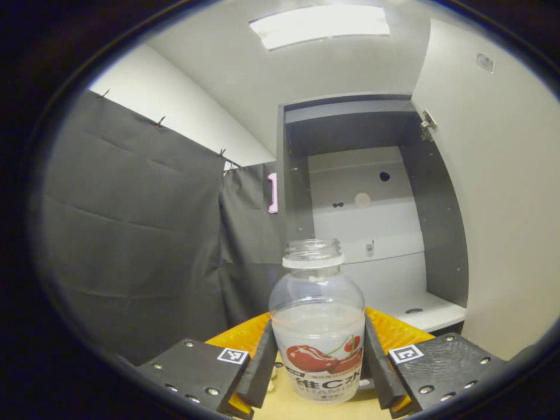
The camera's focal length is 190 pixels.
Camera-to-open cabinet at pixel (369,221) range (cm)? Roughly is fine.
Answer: 58
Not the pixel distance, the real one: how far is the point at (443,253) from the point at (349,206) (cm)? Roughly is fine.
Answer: 37
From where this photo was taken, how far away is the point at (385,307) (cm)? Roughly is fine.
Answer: 44
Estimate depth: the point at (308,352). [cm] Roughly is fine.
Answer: 8
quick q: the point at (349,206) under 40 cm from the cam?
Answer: no
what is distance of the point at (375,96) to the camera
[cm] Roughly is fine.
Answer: 37
